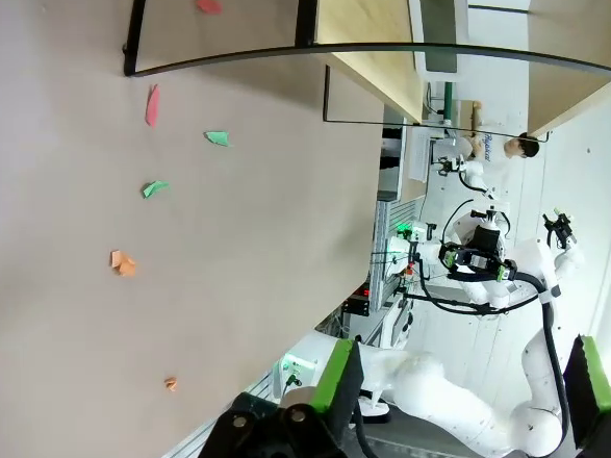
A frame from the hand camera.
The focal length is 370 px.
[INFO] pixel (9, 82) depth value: 18.2 cm
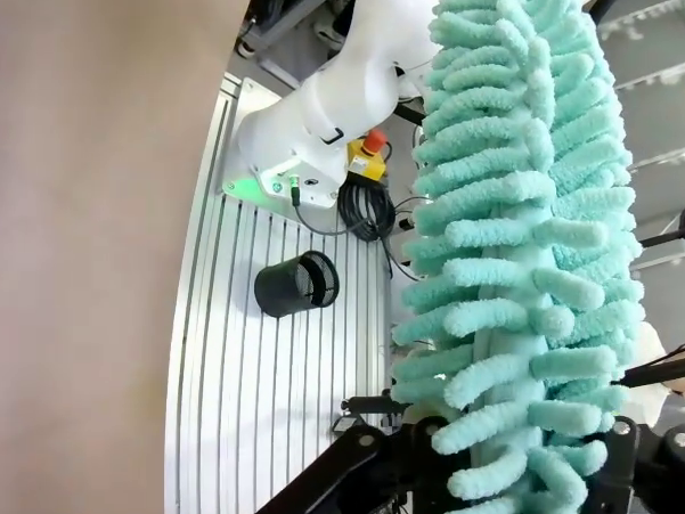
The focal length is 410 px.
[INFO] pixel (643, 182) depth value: 189.2 cm
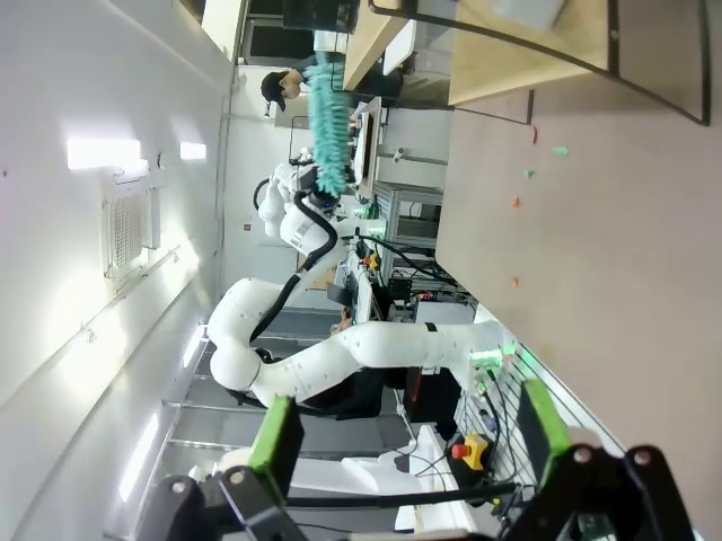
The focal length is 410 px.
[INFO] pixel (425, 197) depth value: 228.1 cm
